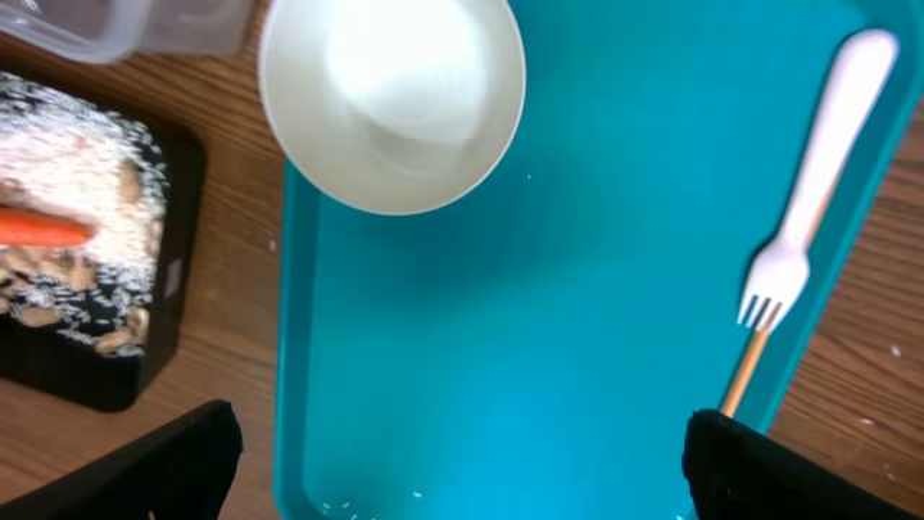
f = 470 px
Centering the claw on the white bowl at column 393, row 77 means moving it 1 inch to the left and 2 inches up.
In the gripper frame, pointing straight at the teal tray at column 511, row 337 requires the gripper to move down.
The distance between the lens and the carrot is 10 inches.
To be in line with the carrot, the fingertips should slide 10 inches to the left.
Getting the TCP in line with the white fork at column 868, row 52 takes 7 inches to the right and 3 inches up.
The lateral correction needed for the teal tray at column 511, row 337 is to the right.
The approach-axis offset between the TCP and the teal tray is 7 inches.
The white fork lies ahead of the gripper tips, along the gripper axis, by 7 inches.
